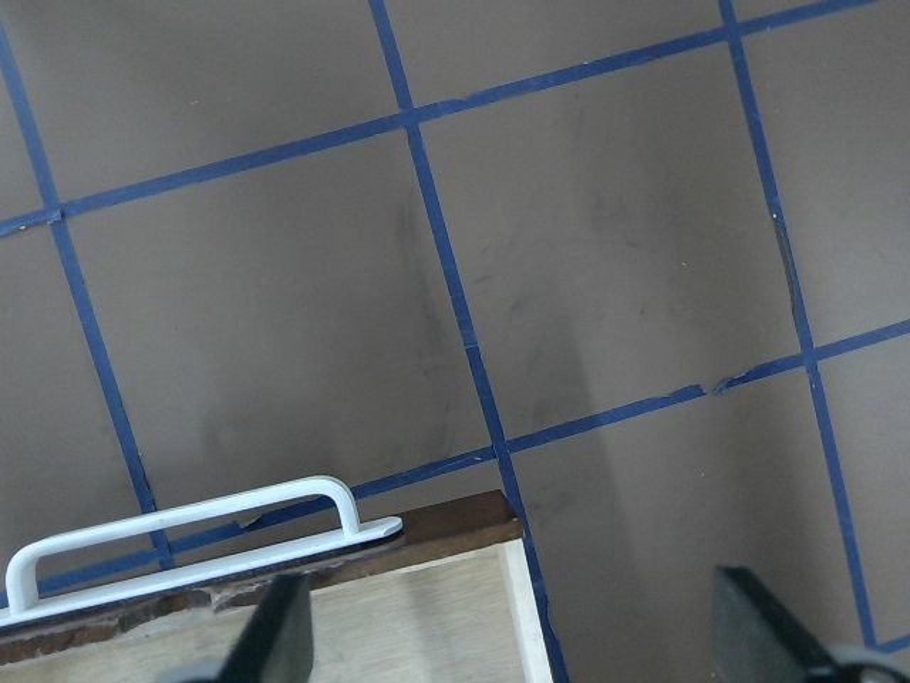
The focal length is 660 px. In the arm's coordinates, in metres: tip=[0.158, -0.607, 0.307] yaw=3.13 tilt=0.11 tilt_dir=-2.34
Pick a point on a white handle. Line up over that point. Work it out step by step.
White handle: pixel (26, 605)
Spot straight below the gripper: (445, 418)
Error right in the image ~ -0.205 m
Error up in the image ~ -0.064 m
Image right, in the arm's axes = (cos(yaw), sin(yaw)) = (cos(3.13), sin(3.13)) = (-1.000, 0.012)
Image up, in the arm's axes = (-sin(yaw), cos(yaw)) = (-0.012, -1.000)
Move = error right * image right + error up * image up = -0.205 * (-1.000, 0.012) + (-0.064) * (-0.012, -1.000) = (0.206, 0.062) m
New position = tip + move = (0.158, -0.607) + (0.206, 0.062) = (0.364, -0.545) m
Distance to move = sqrt(0.206**2 + 0.062**2) = 0.215 m
Lined up already (within 0.02 m)? 0.215 >= 0.02, so no
